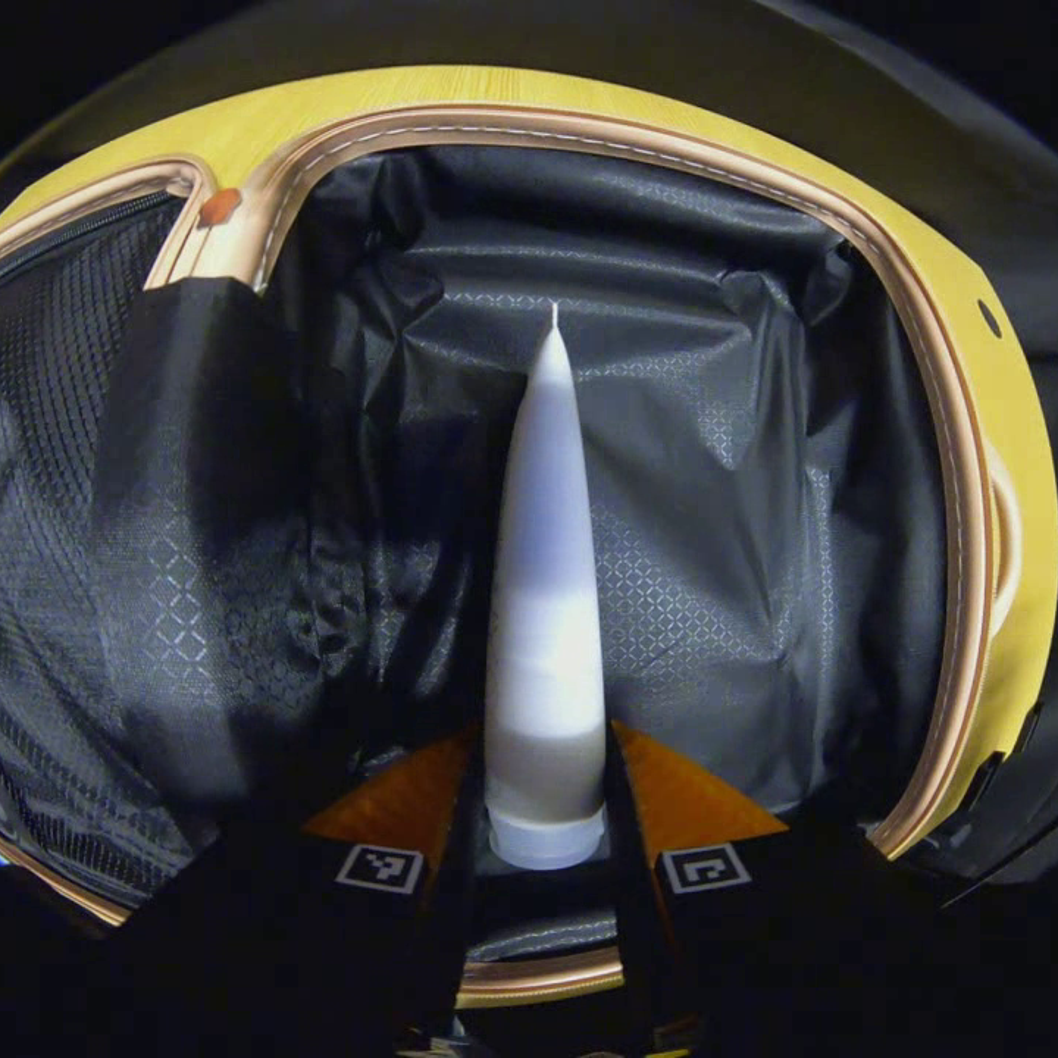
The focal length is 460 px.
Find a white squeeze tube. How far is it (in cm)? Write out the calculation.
Location: (545, 588)
Endpoints: (492, 588), (597, 588)
Size in the image = 597 - 492 = 105 px
Physical size ≈ 2.7 cm
Distance from the camera = focal length · physical size / size in the image = 460 · 2.7 / 105 = 11.8 cm
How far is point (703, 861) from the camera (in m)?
0.061
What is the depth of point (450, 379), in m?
0.154
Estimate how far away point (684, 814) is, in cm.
8.1
